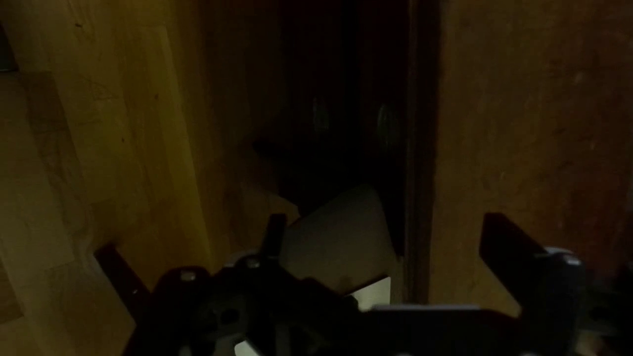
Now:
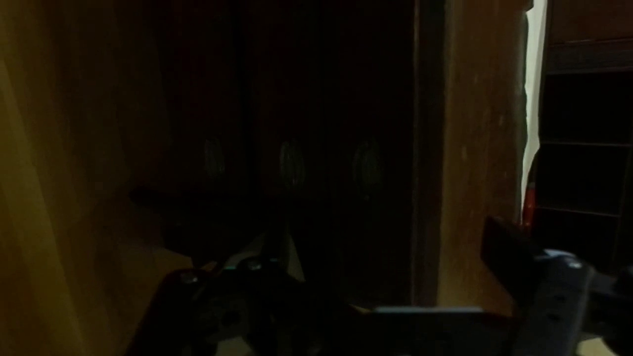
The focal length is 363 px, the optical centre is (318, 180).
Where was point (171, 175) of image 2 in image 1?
[286, 129]
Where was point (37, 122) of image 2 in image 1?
[187, 78]
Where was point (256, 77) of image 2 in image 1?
[361, 36]
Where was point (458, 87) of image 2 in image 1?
[470, 32]
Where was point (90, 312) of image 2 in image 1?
[217, 238]
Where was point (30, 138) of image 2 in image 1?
[181, 91]
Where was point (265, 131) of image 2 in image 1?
[365, 91]
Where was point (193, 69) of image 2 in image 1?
[307, 30]
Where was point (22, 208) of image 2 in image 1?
[174, 147]
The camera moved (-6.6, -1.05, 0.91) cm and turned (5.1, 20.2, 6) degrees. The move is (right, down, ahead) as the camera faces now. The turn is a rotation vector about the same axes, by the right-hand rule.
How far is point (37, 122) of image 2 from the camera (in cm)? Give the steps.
Match in image 1: (187, 78)
Lens distortion: small
Corrected for the turn = (187, 78) rotated by (-5.1, -20.2, -6) degrees = (7, 118)
Shift in x = 7 - 37 = -30 px
Pixels from centre = 7 - 318 = -311 px
Depth = (focal length * move right - pixels from centre * move ahead) / shift = (363 * (-6.6) - (-311) * 0.91) / (-30) = (-2395.8 - (-283.01)) / (-30) = -2112.79 / (-30) = 70.4 cm
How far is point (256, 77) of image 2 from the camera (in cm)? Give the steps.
Match in image 1: (361, 36)
Lens distortion: small
Corrected for the turn = (361, 36) rotated by (-5.1, -20.2, -6) degrees = (218, 72)
Shift in x = 218 - 256 = -38 px
Pixels from centre = 218 - 318 = -100 px
Depth = (focal length * move right - pixels from centre * move ahead) / shift = (363 * (-6.6) - (-100) * 0.91) / (-38) = (-2395.8 - (-91)) / (-38) = -2304.8 / (-38) = 60.7 cm
